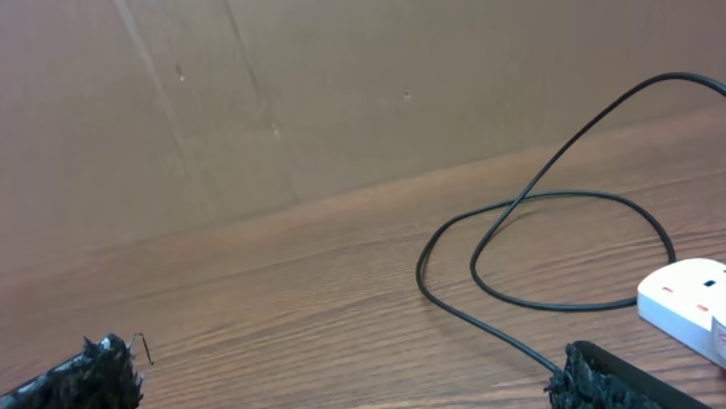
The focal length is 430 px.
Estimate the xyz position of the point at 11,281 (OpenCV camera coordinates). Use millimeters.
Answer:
(-597, 130, 717)

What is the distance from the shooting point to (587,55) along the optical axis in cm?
55.1

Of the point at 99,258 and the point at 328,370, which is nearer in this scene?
the point at 328,370

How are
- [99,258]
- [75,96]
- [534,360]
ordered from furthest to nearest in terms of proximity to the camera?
1. [99,258]
2. [75,96]
3. [534,360]

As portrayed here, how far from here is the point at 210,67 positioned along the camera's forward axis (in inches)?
22.98

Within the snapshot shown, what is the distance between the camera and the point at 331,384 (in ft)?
1.090

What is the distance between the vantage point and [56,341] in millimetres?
501

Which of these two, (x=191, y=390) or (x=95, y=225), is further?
(x=95, y=225)

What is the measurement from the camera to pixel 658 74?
0.555m

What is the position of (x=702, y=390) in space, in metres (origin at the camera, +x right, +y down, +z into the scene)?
(0.198, 0.108, 0.254)

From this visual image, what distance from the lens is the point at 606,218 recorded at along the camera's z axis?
418 millimetres

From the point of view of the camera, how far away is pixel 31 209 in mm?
689

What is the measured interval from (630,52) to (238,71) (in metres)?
0.509

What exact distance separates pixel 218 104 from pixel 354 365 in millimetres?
423

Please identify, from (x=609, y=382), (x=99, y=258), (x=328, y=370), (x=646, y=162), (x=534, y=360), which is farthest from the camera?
(x=99, y=258)

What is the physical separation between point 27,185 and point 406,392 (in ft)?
2.265

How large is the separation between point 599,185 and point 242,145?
465 mm

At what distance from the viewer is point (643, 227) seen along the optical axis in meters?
0.392

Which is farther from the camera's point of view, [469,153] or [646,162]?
[469,153]

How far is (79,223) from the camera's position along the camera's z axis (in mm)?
695

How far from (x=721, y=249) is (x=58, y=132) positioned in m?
0.806

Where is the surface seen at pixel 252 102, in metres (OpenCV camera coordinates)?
(-0.154, -0.143, 0.601)

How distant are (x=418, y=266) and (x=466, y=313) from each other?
0.077 metres
